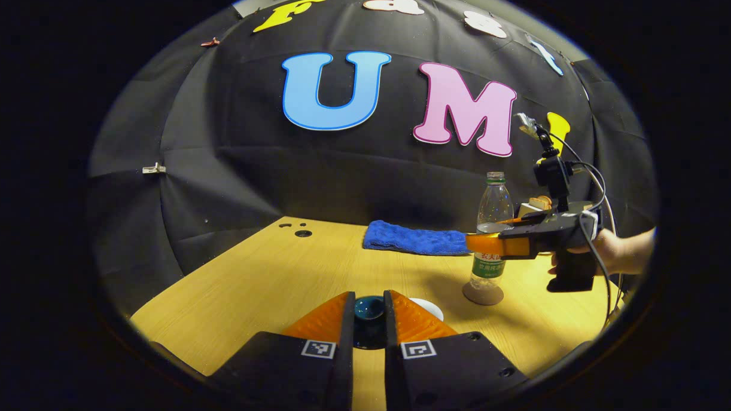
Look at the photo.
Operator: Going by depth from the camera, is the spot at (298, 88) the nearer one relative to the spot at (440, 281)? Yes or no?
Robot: no
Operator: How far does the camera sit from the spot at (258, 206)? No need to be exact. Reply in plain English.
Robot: The picture puts the spot at (258, 206) at a depth of 644 millimeters.
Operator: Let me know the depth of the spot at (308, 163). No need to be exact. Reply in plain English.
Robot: The camera sees the spot at (308, 163) at a depth of 574 millimeters.
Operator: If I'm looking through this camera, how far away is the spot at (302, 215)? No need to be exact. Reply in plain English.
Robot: The camera is separated from the spot at (302, 215) by 676 millimeters.
